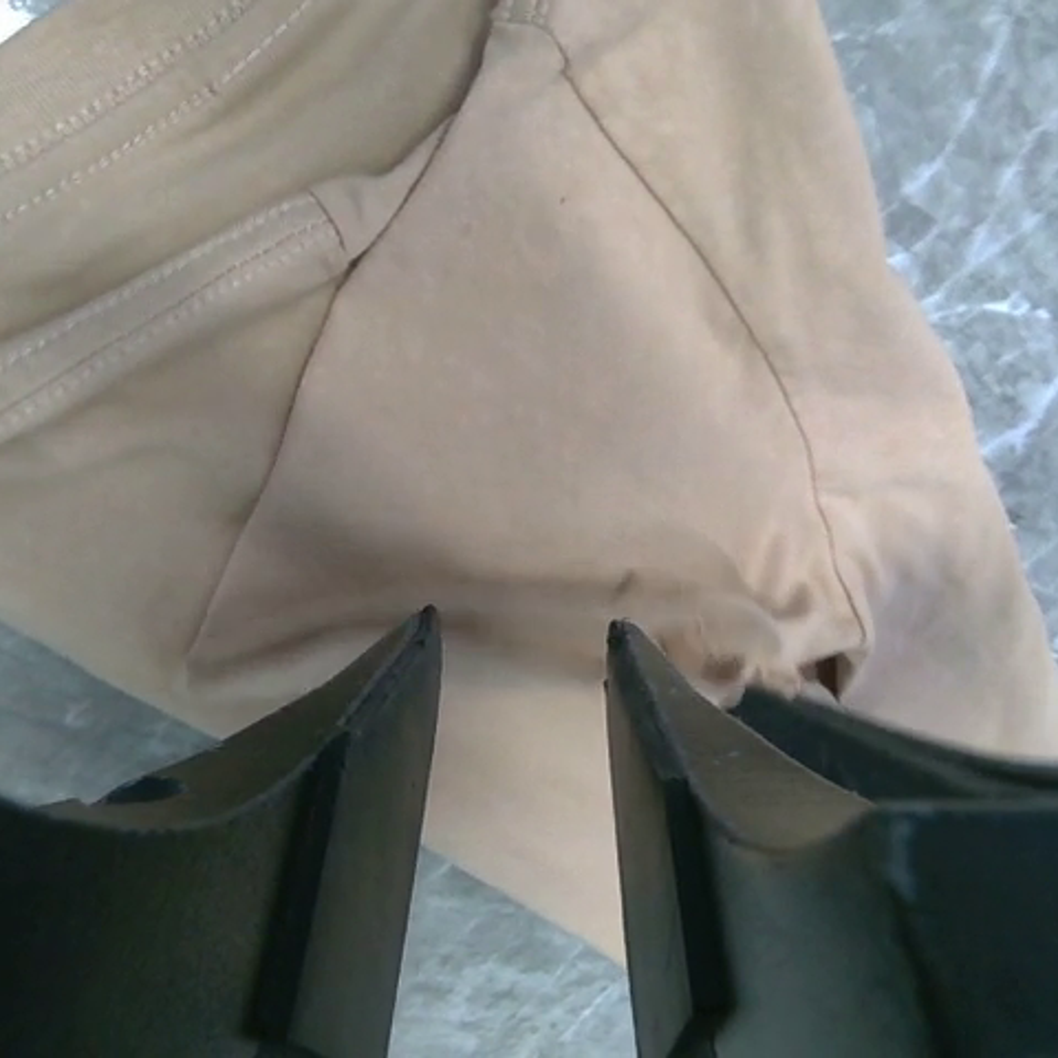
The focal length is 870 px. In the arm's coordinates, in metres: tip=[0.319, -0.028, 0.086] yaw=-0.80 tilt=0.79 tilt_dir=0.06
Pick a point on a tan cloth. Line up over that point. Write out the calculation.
Tan cloth: pixel (287, 325)
Going straight down, the gripper lands at: (368, 527)
Offset right in the image ≈ -0.016 m
Offset up in the image ≈ 0.047 m
Image right, in the arm's axes = (cos(yaw), sin(yaw)) = (cos(-0.80), sin(-0.80)) = (0.697, -0.717)
Image up, in the arm's axes = (-sin(yaw), cos(yaw)) = (0.717, 0.697)
Move = offset right × image right + offset up × image up = -0.016 × (0.697, -0.717) + 0.047 × (0.717, 0.697) = (0.023, 0.044) m
Target = tip + move = (0.319, -0.028) + (0.023, 0.044) = (0.342, 0.016) m
Length of the move = √(0.023² + 0.044²) = 0.050 m
Lined up already (within 0.02 m)? 0.050 ≥ 0.02, so no
